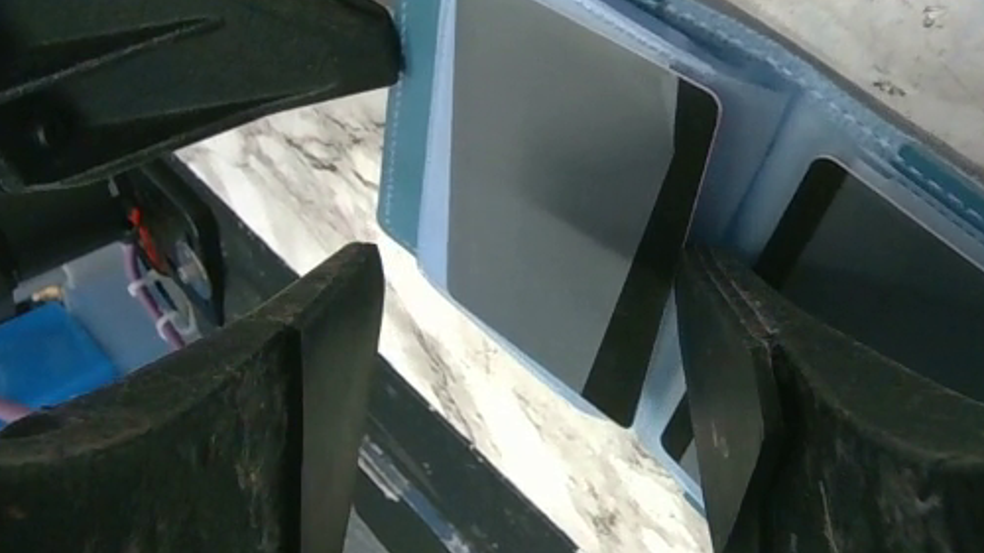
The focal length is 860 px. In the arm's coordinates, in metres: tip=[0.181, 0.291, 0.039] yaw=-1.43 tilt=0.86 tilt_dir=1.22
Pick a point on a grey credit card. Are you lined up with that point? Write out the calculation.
Grey credit card: at (557, 170)
Going straight down, the gripper lands at: (585, 228)
Offset right in the image ≈ -0.007 m
Offset up in the image ≈ 0.010 m
Image right, in the arm's axes = (cos(yaw), sin(yaw)) = (cos(-1.43), sin(-1.43)) = (0.140, -0.990)
Image up, in the arm's axes = (-sin(yaw), cos(yaw)) = (0.990, 0.140)
Move = offset right · image right + offset up · image up = -0.007 · (0.140, -0.990) + 0.010 · (0.990, 0.140) = (0.009, 0.008) m
Target = tip + move = (0.181, 0.291) + (0.009, 0.008) = (0.190, 0.299) m
Distance to move = √(0.009² + 0.008²) = 0.012 m
Lined up (within 0.02 m)? 0.012 < 0.02, so yes
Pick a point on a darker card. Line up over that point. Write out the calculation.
Darker card: at (933, 306)
Going straight down, the gripper lands at: (585, 228)
Offset right in the image ≈ 0.060 m
Offset up in the image ≈ 0.013 m (measured parallel to the ground, though from here the point appears below the landing spot)
Image right, in the arm's axes = (cos(yaw), sin(yaw)) = (cos(-1.43), sin(-1.43)) = (0.140, -0.990)
Image up, in the arm's axes = (-sin(yaw), cos(yaw)) = (0.990, 0.140)
Move = offset right · image right + offset up · image up = 0.060 · (0.140, -0.990) + 0.013 · (0.990, 0.140) = (0.021, -0.058) m
Target = tip + move = (0.181, 0.291) + (0.021, -0.058) = (0.202, 0.233) m
Distance to move = √(0.021² + (-0.058)²) = 0.062 m
Already lined up (within 0.02 m)? 0.062 ≥ 0.02, so no
